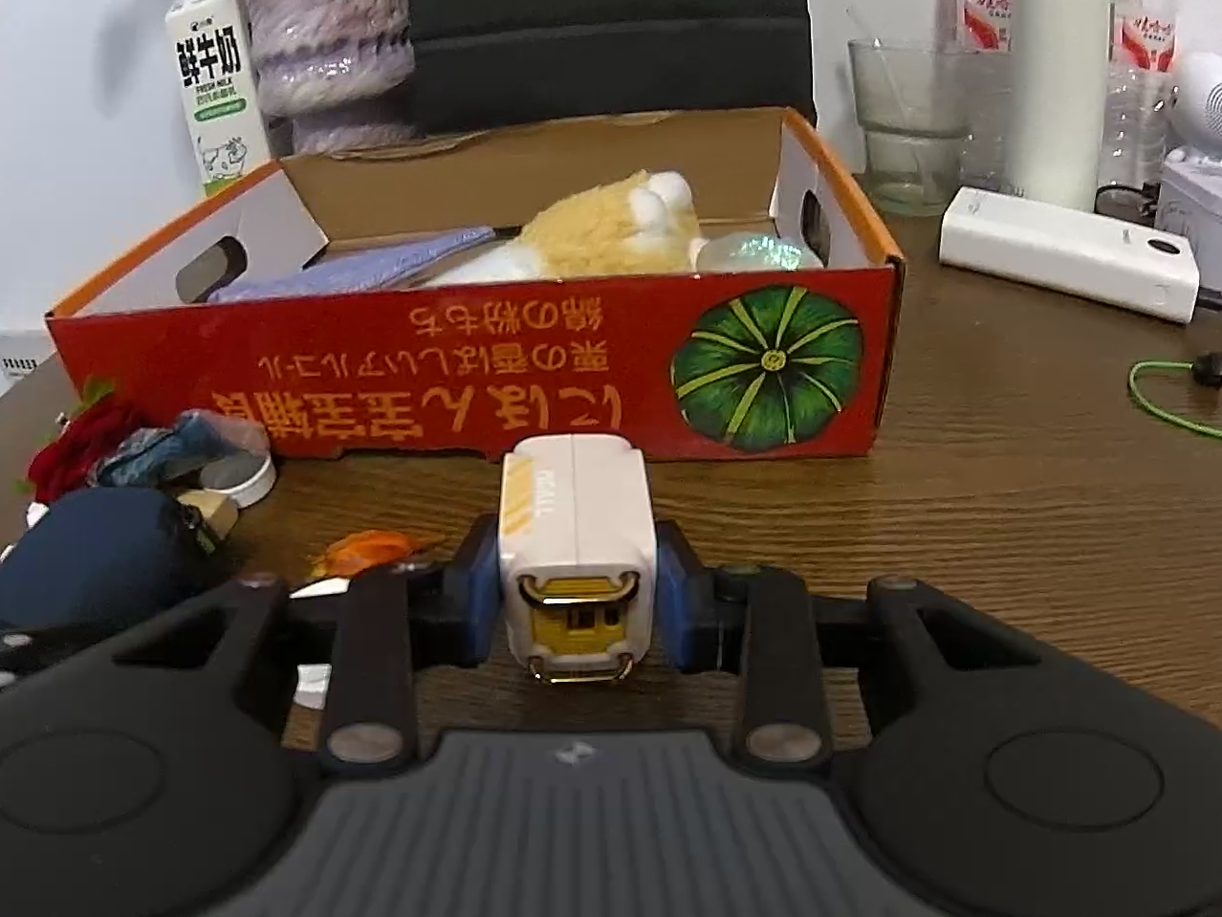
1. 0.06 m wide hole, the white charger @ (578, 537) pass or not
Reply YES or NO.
YES
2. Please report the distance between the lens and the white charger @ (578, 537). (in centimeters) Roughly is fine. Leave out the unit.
12
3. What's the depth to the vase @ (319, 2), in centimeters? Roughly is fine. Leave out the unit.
42
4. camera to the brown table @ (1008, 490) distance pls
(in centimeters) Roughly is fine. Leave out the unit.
20
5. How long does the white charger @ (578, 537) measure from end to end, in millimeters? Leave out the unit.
51
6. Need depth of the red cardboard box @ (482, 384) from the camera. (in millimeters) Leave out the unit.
225
